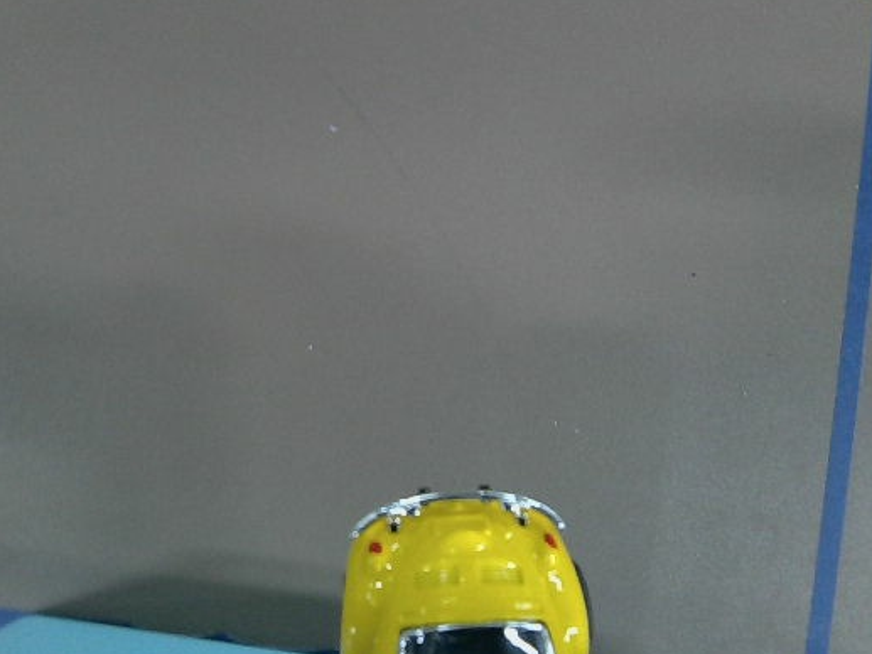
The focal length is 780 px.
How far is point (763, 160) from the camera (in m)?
0.34
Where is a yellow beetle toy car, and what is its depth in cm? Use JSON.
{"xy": [464, 639], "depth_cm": 11.9}
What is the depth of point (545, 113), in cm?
33.2
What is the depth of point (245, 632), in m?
0.32
